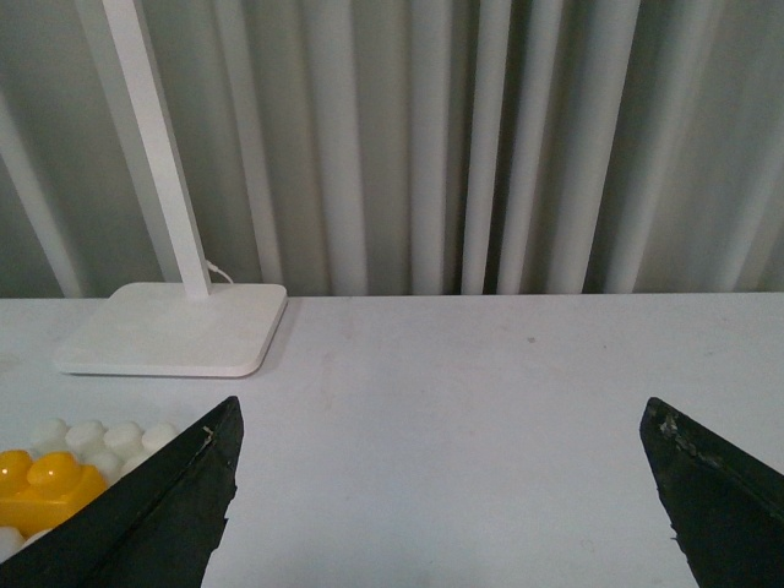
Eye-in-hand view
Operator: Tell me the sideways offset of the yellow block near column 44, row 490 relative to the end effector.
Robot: Something like 22.7 centimetres to the left.
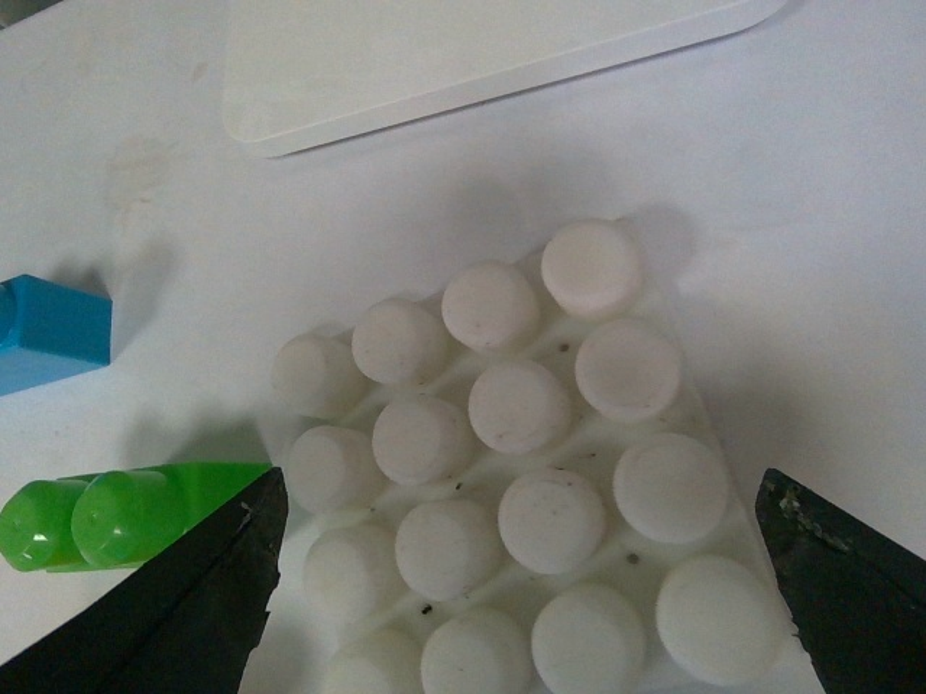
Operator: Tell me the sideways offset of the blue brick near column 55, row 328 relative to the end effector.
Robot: Something like 16.6 centimetres to the left.
